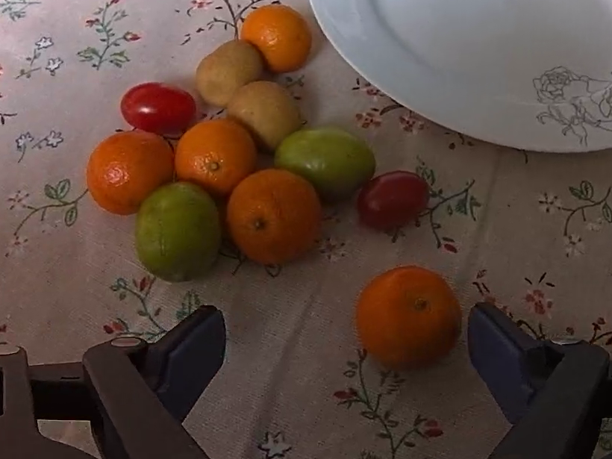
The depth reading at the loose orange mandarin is 6.2 in.
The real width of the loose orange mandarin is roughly 1.3 in.
